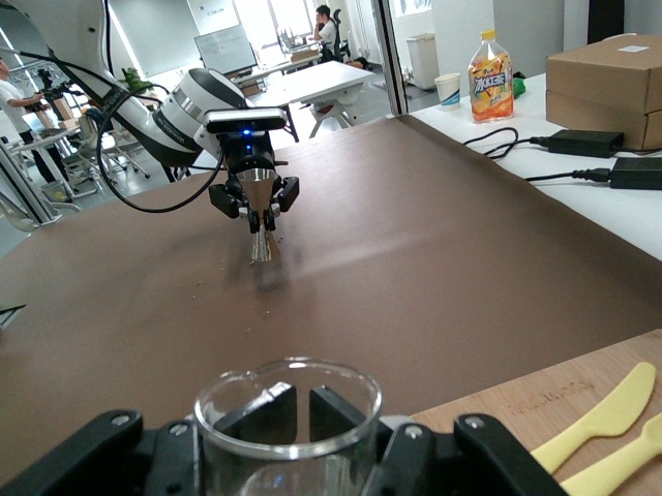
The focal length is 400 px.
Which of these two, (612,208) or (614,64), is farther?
(614,64)

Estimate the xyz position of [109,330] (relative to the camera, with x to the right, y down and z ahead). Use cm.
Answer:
(-33.6, 12.0, 59.5)

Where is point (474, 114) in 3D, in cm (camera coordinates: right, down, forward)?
(35.0, -33.9, 99.3)

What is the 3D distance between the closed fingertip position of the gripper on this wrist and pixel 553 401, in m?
0.231

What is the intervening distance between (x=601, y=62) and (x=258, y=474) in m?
0.843

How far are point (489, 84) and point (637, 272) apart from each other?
658mm

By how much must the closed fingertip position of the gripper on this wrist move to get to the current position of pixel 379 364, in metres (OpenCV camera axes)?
(0.057, 0.056, 0.240)

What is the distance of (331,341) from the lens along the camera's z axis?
450 millimetres

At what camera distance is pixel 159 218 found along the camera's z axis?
3.223ft

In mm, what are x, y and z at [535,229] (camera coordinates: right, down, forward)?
(268, -27, 530)

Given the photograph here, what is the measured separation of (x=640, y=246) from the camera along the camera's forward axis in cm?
45.2

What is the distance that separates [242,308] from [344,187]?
1.250ft

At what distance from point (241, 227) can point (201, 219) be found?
0.155m

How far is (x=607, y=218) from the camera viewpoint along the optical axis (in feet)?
1.693

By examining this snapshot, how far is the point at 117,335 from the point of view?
22.73 inches

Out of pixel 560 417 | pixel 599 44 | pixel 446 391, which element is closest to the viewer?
pixel 560 417

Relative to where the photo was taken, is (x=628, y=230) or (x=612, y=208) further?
(x=612, y=208)

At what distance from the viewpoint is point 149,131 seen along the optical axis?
0.673 m

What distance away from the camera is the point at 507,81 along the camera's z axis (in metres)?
0.925

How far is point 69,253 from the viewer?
931mm

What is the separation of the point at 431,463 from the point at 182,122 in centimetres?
66.9

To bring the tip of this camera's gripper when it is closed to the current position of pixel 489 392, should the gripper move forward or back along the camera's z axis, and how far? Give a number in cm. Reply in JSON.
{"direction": "forward", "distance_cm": 15.9}

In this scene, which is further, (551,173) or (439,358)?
(551,173)

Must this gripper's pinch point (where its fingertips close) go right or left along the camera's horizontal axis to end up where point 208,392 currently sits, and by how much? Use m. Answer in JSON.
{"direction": "left", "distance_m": 0.030}

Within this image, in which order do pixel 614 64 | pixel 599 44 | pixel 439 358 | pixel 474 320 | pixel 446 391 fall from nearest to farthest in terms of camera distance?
pixel 446 391 < pixel 439 358 < pixel 474 320 < pixel 614 64 < pixel 599 44

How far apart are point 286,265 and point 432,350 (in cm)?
29.4

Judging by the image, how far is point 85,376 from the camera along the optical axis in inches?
20.17
